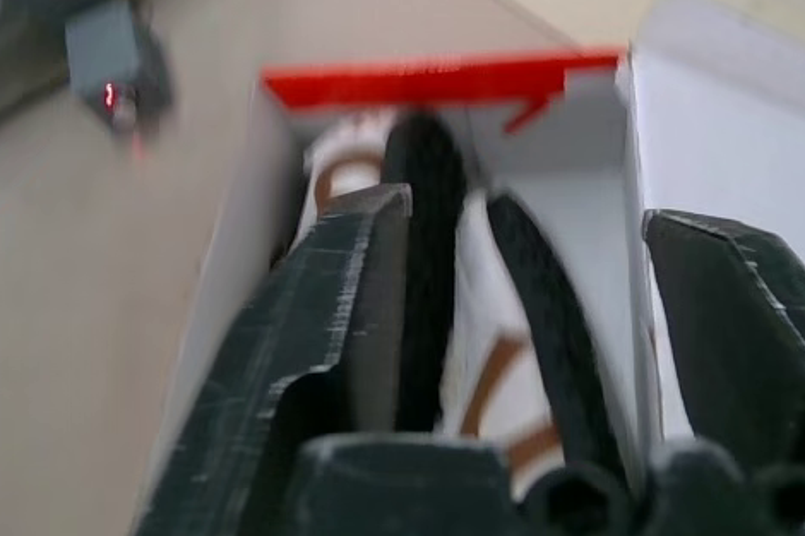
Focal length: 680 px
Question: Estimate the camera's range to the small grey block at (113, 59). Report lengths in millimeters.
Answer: 348 millimeters.

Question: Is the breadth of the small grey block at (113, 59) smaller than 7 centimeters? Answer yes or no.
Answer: Yes.

